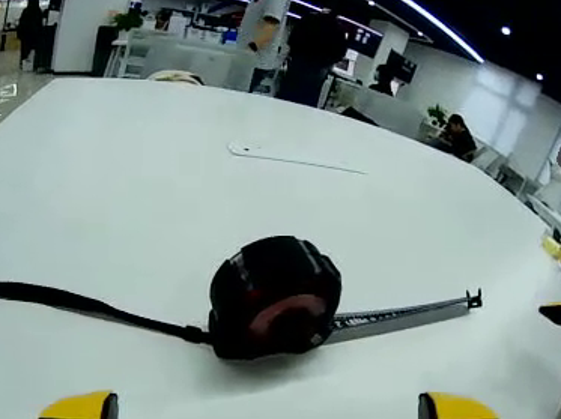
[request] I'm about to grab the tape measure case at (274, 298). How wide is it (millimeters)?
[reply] 85
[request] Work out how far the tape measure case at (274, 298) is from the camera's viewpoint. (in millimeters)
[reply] 178
